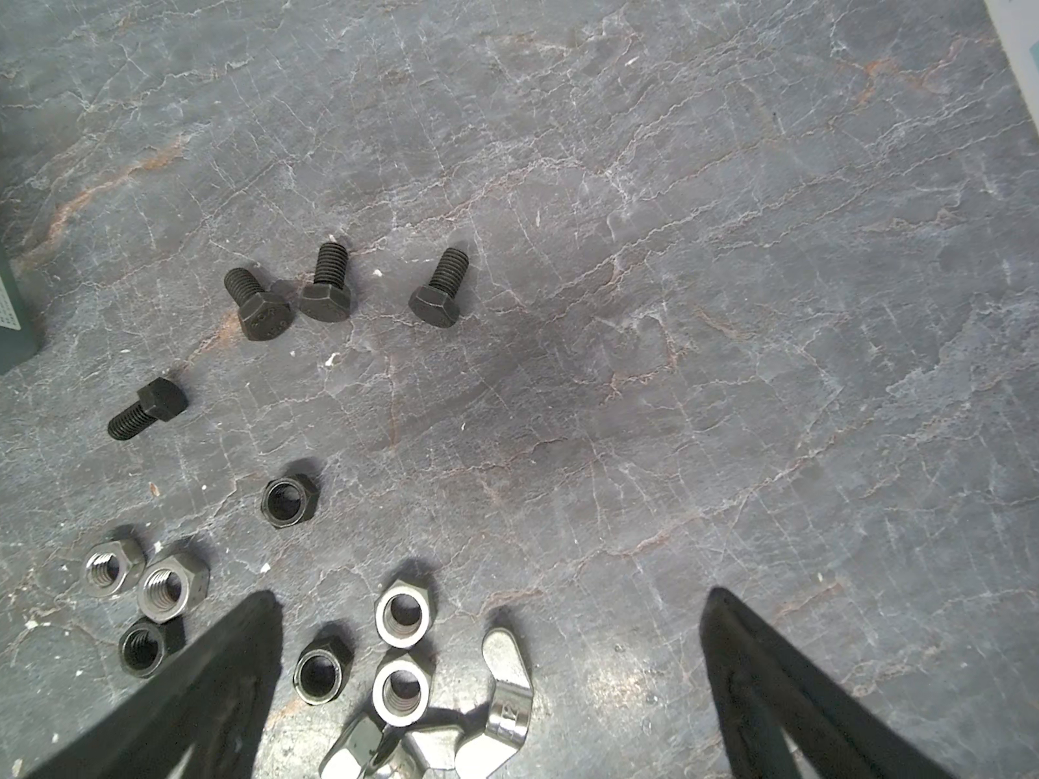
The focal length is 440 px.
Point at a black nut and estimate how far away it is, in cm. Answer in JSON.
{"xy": [291, 496], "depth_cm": 20.3}
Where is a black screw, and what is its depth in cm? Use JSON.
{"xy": [162, 398], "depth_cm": 20.1}
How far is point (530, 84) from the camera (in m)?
0.238
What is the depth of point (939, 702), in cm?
18.4
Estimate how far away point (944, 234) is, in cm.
21.7
